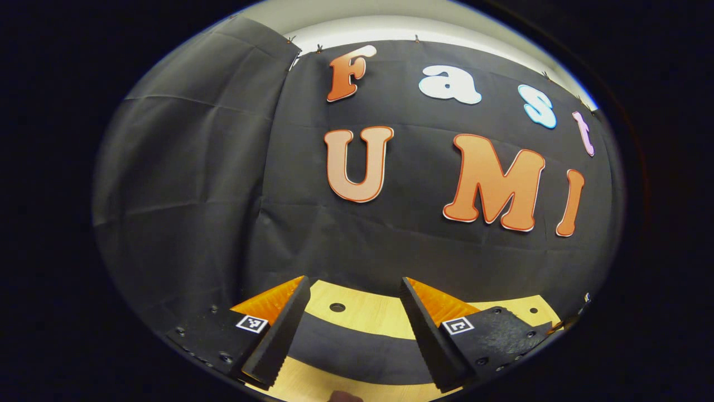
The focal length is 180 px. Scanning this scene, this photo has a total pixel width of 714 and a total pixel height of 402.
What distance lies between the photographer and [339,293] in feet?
2.30

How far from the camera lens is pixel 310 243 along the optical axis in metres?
0.78

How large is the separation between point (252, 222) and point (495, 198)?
101.7 centimetres

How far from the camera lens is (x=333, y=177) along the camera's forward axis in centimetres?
70.1

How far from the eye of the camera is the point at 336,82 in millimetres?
631

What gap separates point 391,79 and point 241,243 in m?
1.04

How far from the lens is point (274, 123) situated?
73.0 cm

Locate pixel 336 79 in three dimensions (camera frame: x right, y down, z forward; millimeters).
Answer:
(-90, -674, 625)

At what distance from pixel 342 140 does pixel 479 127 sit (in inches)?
20.89

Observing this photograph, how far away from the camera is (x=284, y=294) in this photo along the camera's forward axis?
0.12 meters

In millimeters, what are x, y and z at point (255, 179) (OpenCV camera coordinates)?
(-471, -147, 738)

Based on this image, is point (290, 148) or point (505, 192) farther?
point (290, 148)

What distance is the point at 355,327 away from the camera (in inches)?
19.29

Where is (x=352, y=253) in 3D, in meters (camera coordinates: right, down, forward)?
(-0.011, 0.223, 0.729)

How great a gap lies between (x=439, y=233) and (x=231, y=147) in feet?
3.02

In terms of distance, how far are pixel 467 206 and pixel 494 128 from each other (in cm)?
34.9

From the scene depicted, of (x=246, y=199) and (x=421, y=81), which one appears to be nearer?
(x=421, y=81)

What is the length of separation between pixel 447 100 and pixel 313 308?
1029 millimetres

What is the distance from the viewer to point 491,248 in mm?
499

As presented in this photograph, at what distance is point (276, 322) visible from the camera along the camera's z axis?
0.251 ft
